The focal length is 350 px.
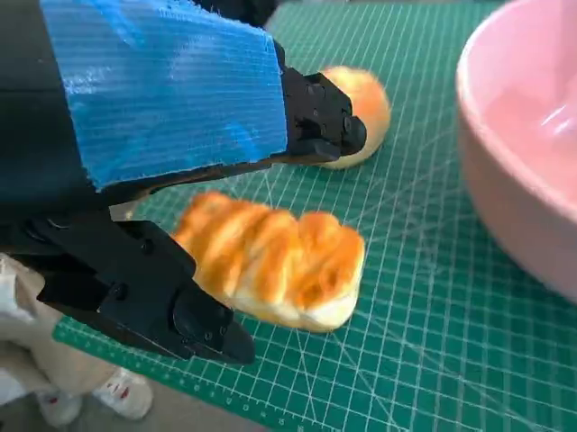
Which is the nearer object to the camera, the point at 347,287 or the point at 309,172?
the point at 347,287

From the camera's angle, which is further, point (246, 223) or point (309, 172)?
point (309, 172)

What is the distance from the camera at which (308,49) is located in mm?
362

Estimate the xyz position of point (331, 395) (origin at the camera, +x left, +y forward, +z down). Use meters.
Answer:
(-0.021, 0.171, 0.086)

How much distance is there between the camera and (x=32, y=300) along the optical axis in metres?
0.544

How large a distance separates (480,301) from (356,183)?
0.107 m

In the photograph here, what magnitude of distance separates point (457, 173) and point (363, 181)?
2.48 inches

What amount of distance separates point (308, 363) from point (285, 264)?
2.18 inches

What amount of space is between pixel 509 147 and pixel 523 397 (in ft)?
0.439

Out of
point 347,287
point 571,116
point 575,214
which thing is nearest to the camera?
point 575,214

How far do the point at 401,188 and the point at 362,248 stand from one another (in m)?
0.083

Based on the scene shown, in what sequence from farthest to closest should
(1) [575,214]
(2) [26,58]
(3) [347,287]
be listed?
(3) [347,287] > (1) [575,214] > (2) [26,58]

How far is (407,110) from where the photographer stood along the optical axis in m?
0.285

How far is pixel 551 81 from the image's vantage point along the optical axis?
20.5 centimetres

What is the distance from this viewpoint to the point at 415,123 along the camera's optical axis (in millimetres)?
274

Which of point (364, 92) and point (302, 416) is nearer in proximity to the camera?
point (302, 416)

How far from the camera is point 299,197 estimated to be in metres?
0.247

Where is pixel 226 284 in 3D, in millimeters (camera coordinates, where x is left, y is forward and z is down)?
(29, 171, 32)

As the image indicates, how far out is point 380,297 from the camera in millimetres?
196

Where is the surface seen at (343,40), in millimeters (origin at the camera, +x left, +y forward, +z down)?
(-58, 362, -184)

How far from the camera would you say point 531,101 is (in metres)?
0.207

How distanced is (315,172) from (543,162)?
143 mm

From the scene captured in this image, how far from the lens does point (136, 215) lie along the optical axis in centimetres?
26.0
